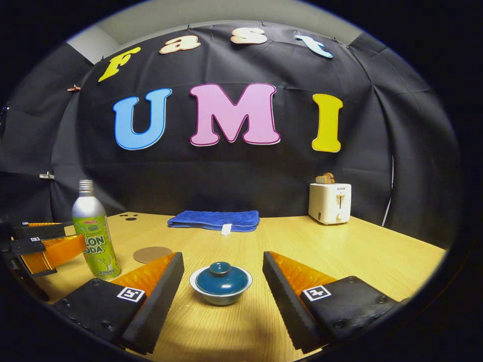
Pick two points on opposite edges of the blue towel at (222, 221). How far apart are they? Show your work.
Actual size ~ 37.1 cm
Opposite edges: (167, 221), (258, 221)
Size in pixels = 258 - 167 = 91 px
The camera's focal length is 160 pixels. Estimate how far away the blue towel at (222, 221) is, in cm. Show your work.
Distance = focal length * actual size / size in pixels = 160 * 37.1 / 91 = 65.2 cm
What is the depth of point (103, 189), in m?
0.749
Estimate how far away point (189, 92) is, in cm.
61.0
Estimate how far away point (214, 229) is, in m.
0.595
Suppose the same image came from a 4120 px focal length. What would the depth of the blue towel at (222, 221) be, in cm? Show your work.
Distance = focal length * actual size / size in pixels = 4120 * 37.1 / 91 = 1679.7 cm
